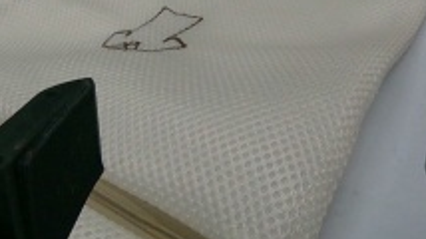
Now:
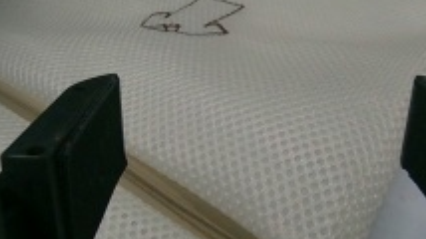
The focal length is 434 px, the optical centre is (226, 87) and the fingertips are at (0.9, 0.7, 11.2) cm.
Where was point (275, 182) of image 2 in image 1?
[228, 188]
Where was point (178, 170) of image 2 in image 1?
[136, 184]
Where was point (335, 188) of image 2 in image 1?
[284, 189]
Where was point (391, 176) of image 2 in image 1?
[340, 173]
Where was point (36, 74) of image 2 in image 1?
out of view
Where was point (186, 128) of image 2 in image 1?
[142, 143]
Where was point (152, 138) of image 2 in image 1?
[111, 156]
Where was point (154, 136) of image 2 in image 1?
[113, 154]
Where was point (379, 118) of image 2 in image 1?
[325, 118]
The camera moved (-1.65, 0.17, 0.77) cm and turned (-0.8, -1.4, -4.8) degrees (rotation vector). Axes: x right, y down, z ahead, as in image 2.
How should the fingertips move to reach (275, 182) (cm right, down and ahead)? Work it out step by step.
Same point in image 1: (228, 188)
Lens distortion: small
With the camera's turn undone = (228, 188) rotated by (0.8, 1.4, 4.8) degrees = (230, 182)
Shift in x = 230 − 275 = -45 px
Pixels from centre = 230 − 226 = 4 px
Depth = (focal length × move right − pixels from centre × move ahead) / shift = (434 × (-1.65) − 4 × 0.77) / (-45) = (-716.1 − 3.08) / (-45) = -719.18 / (-45) = 16.0 cm
Right of the camera = (x − centre x) × depth / focal length = (275 − 226) × 16.0 / 434 = 1.8 cm
Down from the camera = (y − centre y) × depth / focal length = (182 − 87) × 16.0 / 434 = 3.5 cm
Offset = (right, down, depth) − fingertips = (1.8, 3.5, 16.0) − (0.9, 0.7, 11.2) = (0.9, 2.8, 4.8) cm
Would closing now pinch that exact spot? no
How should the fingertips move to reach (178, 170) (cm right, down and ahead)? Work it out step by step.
Same point in image 1: (136, 184)
Lens distortion: small
With the camera's turn undone = (136, 184) rotated by (0.8, 1.4, 4.8) degrees = (140, 170)
Shift in x = 140 − 178 = -38 px
Pixels from centre = 140 − 226 = -86 px
Depth = (focal length × move right − pixels from centre × move ahead) / shift = (434 × (-1.65) − (-86) × 0.77) / (-38) = (-716.1 − (-66.22)) / (-38) = -649.88 / (-38) = 17.1 cm
Right of the camera = (x − centre x) × depth / focal length = (178 − 226) × 17.1 / 434 = -1.9 cm
Down from the camera = (y − centre y) × depth / focal length = (170 − 87) × 17.1 / 434 = 3.3 cm
Offset = (right, down, depth) − fingertips = (-1.9, 3.3, 17.1) − (0.9, 0.7, 11.2) = (-2.8, 2.6, 5.9) cm
Would closing now pinch that exact spot? no
